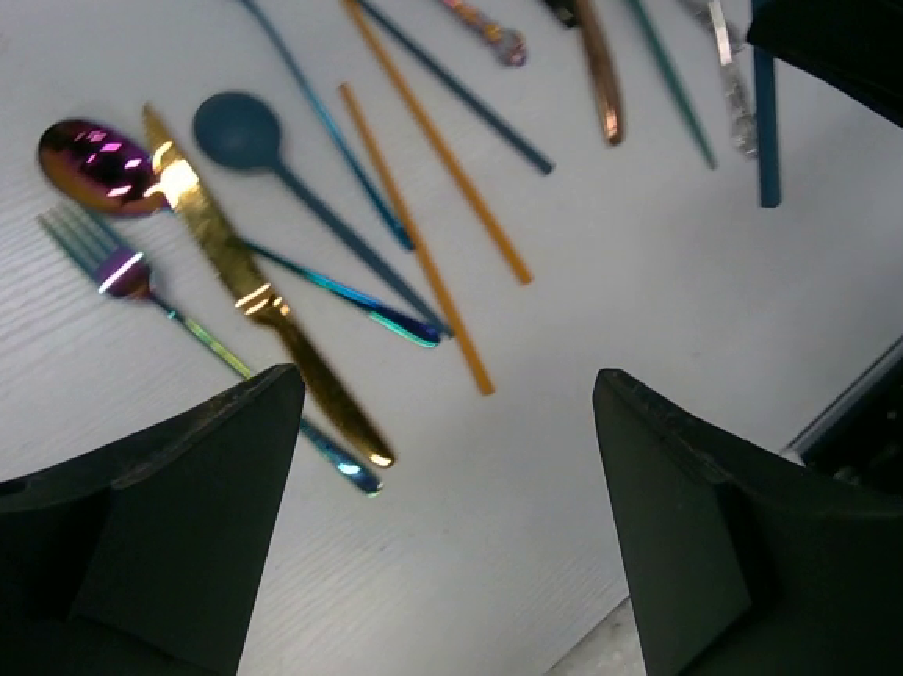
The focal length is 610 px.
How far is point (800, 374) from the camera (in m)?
0.415
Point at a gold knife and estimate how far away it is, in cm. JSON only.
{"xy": [188, 197], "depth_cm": 29.7}
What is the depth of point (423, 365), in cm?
33.4
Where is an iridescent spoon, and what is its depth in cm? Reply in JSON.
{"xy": [504, 41], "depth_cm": 35.4}
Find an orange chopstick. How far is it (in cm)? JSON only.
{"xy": [467, 186], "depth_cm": 34.4}
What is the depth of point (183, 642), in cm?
9.1
